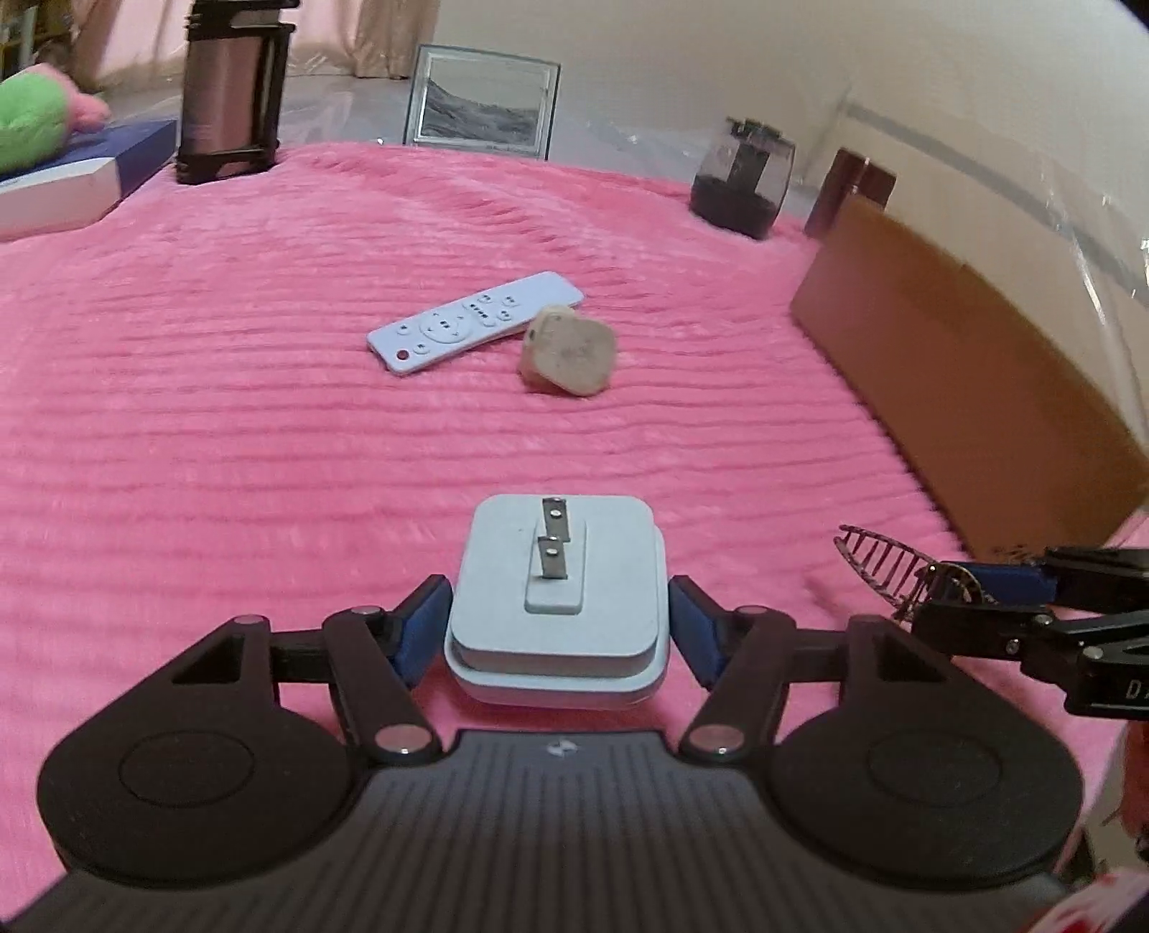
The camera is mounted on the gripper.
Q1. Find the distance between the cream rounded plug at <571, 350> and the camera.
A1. 0.291 m

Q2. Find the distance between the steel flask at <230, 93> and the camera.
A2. 0.406 m

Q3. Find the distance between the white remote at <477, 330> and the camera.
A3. 0.309 m

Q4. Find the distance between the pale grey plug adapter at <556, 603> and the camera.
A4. 0.128 m

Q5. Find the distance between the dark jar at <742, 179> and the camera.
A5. 0.622 m

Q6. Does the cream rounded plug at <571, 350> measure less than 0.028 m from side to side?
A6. no

